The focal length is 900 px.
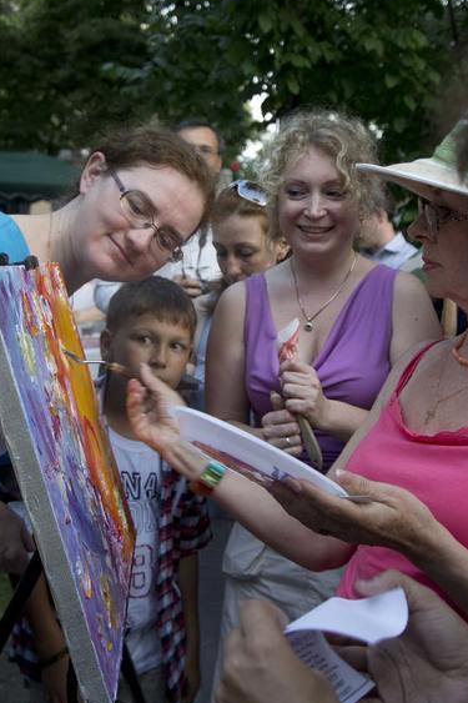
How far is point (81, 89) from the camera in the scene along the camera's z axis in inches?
564

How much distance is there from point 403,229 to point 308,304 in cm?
213

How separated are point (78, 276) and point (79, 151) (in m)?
13.9

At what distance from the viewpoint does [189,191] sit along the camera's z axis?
2.35 meters

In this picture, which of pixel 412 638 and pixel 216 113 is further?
pixel 216 113

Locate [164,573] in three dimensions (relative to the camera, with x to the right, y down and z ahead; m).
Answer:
(-0.21, 0.65, 2.62)

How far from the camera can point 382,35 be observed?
14.9ft

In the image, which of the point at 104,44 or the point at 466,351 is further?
the point at 104,44

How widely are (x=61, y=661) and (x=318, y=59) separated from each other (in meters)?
3.35

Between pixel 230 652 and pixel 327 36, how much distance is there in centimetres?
412

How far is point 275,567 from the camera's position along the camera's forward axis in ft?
8.53

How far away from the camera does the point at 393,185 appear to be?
454cm

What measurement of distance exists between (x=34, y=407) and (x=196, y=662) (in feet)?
5.47

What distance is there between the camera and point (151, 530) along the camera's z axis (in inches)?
104

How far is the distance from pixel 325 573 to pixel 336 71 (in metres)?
3.01

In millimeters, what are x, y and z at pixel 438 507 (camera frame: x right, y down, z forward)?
(401, 306, 1752)

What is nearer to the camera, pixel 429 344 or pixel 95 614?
pixel 95 614

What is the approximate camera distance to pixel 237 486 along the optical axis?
2.07 meters

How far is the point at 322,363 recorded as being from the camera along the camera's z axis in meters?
2.58

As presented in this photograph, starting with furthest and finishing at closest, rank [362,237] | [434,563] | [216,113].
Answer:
[216,113] → [362,237] → [434,563]

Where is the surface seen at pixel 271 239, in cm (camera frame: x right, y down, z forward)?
(13, -39, 310)

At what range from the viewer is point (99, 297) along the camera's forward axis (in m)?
4.56

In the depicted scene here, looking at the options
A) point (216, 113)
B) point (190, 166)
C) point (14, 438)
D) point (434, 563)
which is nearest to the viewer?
point (14, 438)
